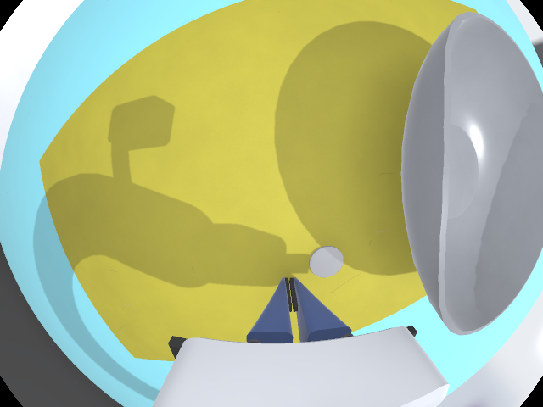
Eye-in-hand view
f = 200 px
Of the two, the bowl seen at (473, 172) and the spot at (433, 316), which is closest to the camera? bowl seen at (473, 172)
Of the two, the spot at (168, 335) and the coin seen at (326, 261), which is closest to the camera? coin seen at (326, 261)
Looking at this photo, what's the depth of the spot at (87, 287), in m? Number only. 0.147
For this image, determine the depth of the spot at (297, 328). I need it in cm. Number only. 14.1
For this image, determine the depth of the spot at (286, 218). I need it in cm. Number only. 12.3
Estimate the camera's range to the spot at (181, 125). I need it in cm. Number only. 11.4
